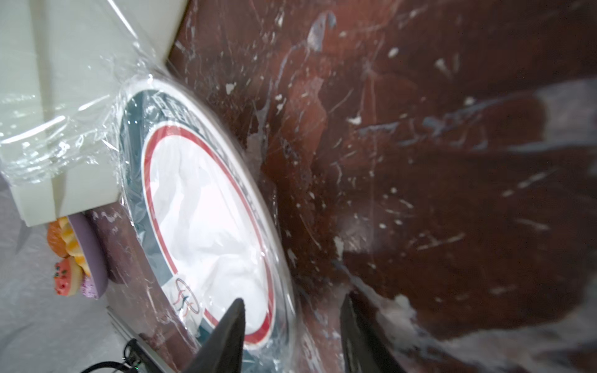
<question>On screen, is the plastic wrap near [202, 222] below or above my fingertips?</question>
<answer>In the picture, the plastic wrap near [202, 222] is above the fingertips.</answer>
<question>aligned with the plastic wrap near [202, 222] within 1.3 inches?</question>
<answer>no</answer>
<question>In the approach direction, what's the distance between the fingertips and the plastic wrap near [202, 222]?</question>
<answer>5.1 centimeters in the pointing direction.</answer>
